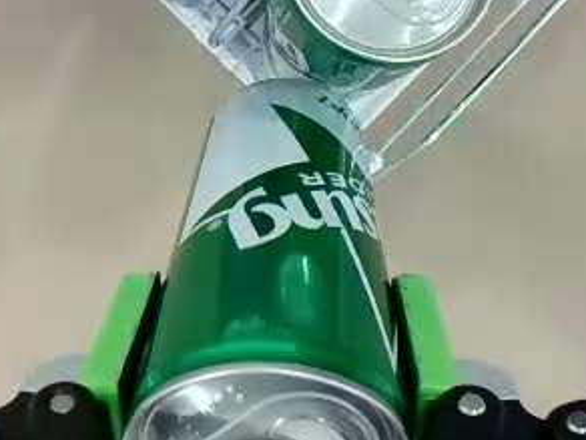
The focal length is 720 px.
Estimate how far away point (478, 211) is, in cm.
31.1
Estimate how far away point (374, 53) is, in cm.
16.5
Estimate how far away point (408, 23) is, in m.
0.17
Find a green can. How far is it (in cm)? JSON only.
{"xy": [265, 434], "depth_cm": 10.3}
